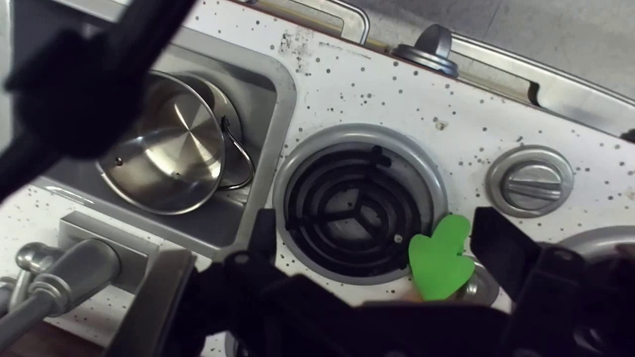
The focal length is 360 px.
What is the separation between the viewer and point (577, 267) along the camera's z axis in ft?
0.34

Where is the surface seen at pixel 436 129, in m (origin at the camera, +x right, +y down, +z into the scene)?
(0.084, -0.035, 0.255)

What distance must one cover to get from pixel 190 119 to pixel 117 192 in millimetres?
97

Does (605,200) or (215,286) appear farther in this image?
(605,200)

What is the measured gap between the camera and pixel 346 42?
0.822 feet

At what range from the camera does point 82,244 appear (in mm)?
329

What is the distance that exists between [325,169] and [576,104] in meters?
0.18

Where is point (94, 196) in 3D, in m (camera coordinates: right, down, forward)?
(-0.203, 0.016, 0.331)

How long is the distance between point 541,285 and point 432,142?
0.18 metres

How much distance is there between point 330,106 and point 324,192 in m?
0.07

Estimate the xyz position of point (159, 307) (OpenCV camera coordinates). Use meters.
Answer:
(-0.038, 0.031, 0.087)

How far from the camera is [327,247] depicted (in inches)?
11.92

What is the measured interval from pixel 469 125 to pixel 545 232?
0.10 m

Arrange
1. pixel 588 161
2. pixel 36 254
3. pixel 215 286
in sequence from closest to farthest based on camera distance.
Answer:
pixel 215 286, pixel 588 161, pixel 36 254

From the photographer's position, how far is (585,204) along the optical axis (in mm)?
246

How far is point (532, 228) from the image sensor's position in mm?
264

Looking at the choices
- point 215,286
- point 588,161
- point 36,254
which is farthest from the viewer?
point 36,254

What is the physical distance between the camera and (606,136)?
0.754 ft

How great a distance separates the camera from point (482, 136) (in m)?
0.25

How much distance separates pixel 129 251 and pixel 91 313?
0.11 meters

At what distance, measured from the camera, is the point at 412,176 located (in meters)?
0.26
